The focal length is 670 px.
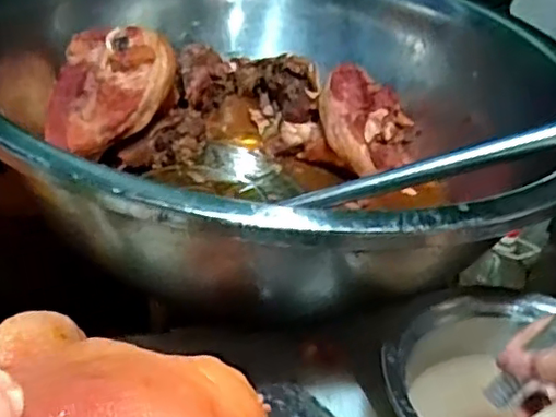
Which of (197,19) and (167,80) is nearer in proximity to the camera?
(167,80)

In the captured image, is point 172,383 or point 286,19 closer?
point 172,383

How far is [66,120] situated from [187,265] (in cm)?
28.3

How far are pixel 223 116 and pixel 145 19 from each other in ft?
0.594

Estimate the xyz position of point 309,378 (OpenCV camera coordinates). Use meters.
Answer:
(0.028, 0.152, 0.593)

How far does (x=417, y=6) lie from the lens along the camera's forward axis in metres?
0.936

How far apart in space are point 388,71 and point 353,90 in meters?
0.129

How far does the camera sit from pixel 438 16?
916mm

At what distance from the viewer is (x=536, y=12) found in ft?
4.658

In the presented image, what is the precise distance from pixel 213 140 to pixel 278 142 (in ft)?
0.310

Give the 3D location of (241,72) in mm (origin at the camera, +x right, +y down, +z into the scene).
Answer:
(-54, -194, 991)

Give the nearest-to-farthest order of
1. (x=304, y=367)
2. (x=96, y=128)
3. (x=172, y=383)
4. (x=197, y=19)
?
(x=172, y=383) → (x=304, y=367) → (x=96, y=128) → (x=197, y=19)

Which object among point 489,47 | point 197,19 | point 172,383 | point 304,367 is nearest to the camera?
point 172,383

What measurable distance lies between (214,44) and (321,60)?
0.162 metres

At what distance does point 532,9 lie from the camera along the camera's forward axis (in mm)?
1421

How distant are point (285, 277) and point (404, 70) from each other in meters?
0.471

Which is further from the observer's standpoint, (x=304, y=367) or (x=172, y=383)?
(x=304, y=367)

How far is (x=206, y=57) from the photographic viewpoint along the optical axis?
0.966 m

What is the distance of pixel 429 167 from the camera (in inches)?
24.45

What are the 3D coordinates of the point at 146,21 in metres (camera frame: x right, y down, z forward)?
(-0.163, -0.230, 0.843)

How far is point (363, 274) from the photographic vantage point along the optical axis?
23.84 inches

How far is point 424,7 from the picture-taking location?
36.62 inches

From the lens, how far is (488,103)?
88.0 centimetres
